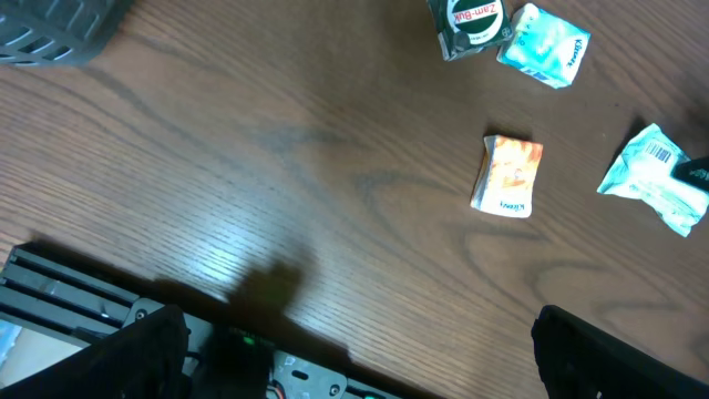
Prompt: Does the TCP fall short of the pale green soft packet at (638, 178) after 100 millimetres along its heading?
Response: yes

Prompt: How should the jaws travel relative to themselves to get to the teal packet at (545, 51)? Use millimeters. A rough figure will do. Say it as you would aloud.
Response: right one hundred seventy-eight millimetres, up fifty millimetres, forward two hundred ninety-five millimetres

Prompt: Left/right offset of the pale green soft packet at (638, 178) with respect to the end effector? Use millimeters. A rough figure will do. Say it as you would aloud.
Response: right three hundred four millimetres

